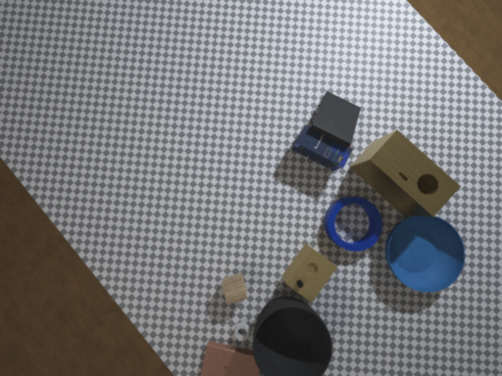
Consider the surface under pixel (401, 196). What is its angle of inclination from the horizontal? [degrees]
about 89°
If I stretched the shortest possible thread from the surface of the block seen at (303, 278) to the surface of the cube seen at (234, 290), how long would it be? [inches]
about 3 inches
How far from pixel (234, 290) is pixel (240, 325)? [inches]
about 3 inches
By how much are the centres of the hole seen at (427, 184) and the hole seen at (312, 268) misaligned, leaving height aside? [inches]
about 9 inches
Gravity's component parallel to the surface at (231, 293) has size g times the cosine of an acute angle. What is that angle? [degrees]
about 90°
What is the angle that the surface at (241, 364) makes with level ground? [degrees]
about 0°
